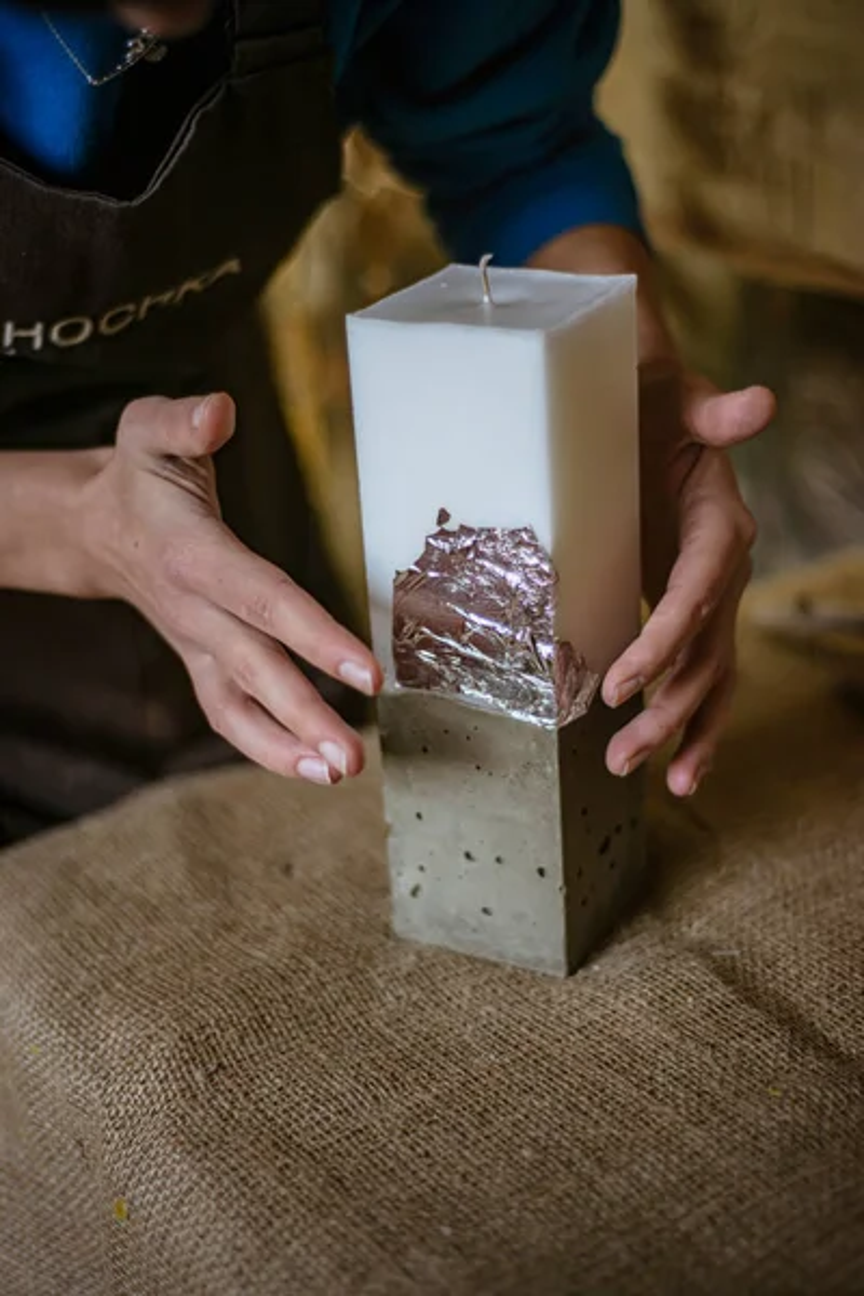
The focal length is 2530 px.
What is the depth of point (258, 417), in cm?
123.1
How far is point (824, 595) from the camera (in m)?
1.270
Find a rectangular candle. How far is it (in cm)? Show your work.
Position in the image: (504, 603)
Opposite edges: (491, 273), (510, 960)
Apparent size = √((510 - 491)² + (960 - 273)²) = 687 px
Physical size ≈ 23.7 cm
Depth = focal length · physical size / apparent size = 2530 · 23.7 / 687 = 87.3 cm
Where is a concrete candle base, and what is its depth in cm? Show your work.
Position in the image: (506, 832)
Opposite edges: (381, 700), (605, 934)
Apparent size = √((605 - 381)² + (934 - 700)²) = 324 px
Physical size ≈ 11.6 cm
Depth = focal length · physical size / apparent size = 2530 · 11.6 / 324 = 90.6 cm
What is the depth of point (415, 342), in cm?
83.9
